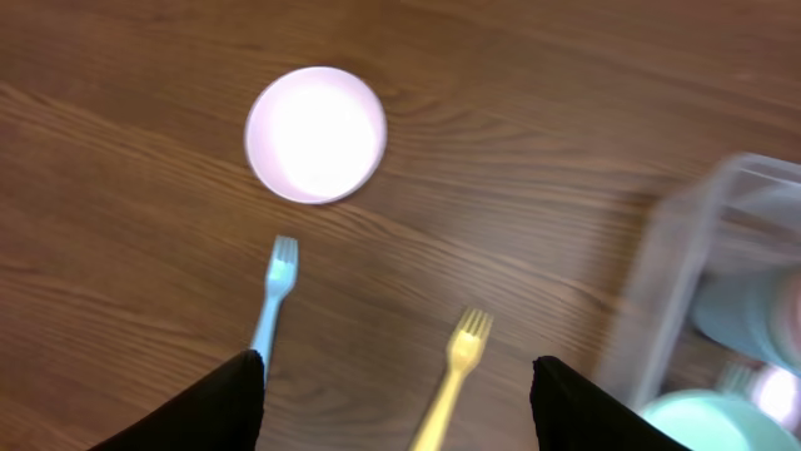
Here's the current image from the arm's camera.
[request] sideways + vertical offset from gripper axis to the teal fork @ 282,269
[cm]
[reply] left by 11.0 centimetres and down by 12.7 centimetres
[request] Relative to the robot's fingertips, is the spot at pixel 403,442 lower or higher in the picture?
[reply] lower
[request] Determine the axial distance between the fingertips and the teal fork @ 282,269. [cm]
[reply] about 24.6 centimetres
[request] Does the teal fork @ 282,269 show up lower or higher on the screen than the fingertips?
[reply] higher
